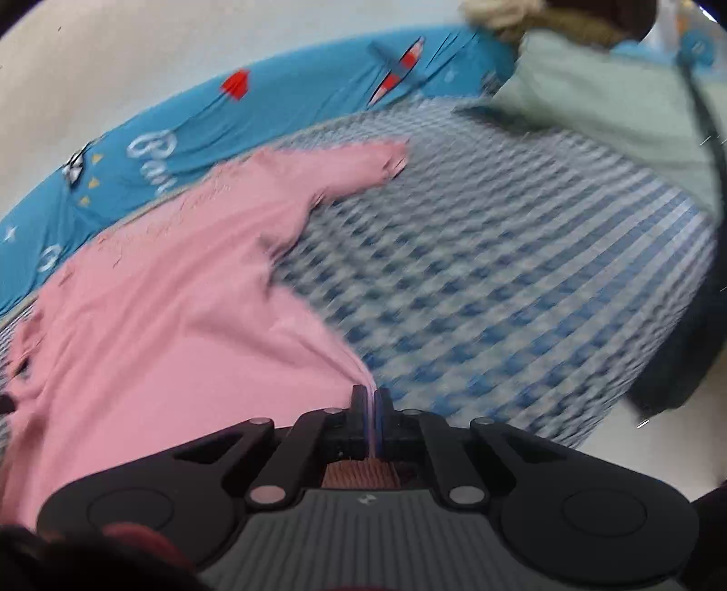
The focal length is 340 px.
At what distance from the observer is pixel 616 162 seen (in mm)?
291

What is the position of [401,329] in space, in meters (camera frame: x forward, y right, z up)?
(0.204, 0.021, -0.008)

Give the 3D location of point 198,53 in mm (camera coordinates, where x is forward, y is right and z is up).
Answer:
(425, -309, 486)

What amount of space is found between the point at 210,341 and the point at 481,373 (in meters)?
0.18

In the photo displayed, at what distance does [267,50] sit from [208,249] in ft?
1.54

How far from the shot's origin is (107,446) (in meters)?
0.18

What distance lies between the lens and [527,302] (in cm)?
20.1

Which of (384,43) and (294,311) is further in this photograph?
(384,43)

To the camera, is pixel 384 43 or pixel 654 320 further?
pixel 384 43

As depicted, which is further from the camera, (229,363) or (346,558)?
(229,363)

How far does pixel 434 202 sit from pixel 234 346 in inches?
8.29

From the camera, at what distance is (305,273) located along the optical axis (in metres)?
0.26

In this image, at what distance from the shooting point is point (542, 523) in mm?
43

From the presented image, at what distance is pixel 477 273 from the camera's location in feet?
0.73

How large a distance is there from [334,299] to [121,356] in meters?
0.20

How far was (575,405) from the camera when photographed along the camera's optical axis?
17.4 centimetres

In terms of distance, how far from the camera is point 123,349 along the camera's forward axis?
9.49 inches
